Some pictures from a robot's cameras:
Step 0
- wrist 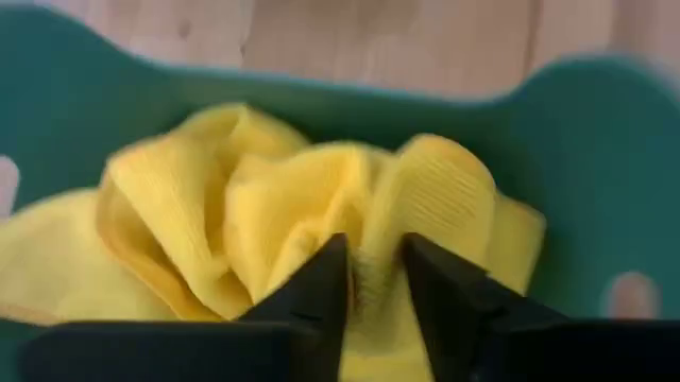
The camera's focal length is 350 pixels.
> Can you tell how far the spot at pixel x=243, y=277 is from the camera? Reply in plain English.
That's 13.1 cm.
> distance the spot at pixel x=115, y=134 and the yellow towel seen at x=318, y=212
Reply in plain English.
It comes to 15.1 cm.
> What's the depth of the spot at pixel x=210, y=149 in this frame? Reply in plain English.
The spot at pixel x=210, y=149 sits about 15.5 cm away.
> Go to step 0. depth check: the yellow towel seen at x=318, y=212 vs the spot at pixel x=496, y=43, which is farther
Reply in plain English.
The spot at pixel x=496, y=43 is further.
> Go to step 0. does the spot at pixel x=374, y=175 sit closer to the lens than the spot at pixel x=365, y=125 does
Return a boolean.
true
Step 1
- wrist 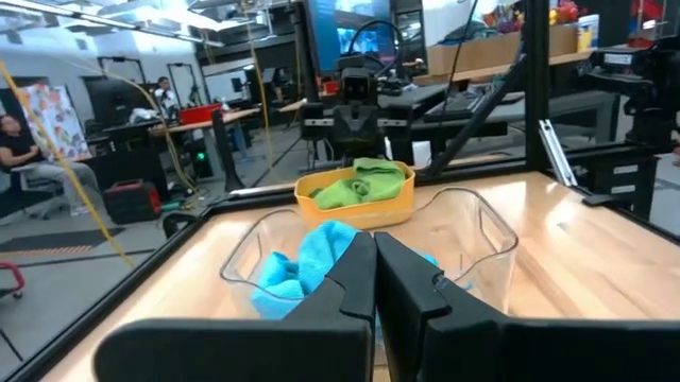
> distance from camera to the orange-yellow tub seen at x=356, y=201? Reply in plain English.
57.8 cm, roughly.
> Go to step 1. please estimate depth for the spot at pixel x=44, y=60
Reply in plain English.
Close to 436.5 cm.
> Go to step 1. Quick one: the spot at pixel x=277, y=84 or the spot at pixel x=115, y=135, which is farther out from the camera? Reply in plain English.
The more distant is the spot at pixel x=277, y=84.
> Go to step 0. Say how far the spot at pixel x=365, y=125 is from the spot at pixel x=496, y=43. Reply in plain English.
It comes to 12.9 cm.
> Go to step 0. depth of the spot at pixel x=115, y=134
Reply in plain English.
It's 19.8 cm away.
